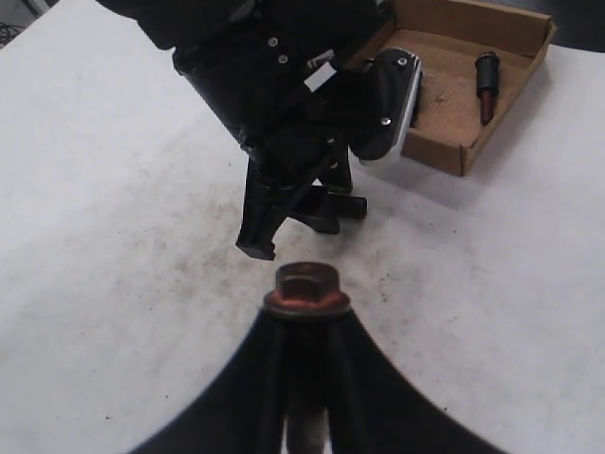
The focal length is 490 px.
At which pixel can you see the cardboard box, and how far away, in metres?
[439,150], 0.374 metres

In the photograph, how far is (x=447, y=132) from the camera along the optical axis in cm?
41.3

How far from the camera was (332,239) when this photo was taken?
1.292 feet

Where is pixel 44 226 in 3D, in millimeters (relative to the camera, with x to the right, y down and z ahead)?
(-257, -1, 491)

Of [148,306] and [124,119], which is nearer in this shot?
[148,306]

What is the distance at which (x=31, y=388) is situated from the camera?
40.0 cm

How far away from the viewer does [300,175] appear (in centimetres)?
31.0

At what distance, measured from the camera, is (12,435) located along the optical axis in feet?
1.258

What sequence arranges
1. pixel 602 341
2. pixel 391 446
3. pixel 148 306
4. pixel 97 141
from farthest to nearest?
pixel 97 141
pixel 148 306
pixel 602 341
pixel 391 446

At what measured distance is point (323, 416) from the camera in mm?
110

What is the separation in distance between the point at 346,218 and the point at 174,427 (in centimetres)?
33.6

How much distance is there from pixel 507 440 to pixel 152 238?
0.320m

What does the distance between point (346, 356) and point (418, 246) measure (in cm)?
28.9

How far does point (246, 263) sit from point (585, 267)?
248mm

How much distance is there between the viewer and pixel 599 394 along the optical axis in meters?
0.291

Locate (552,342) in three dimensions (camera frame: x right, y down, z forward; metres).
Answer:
(0.158, 0.073, 0.312)

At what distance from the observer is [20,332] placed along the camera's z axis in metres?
0.432

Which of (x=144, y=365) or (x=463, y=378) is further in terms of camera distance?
(x=144, y=365)
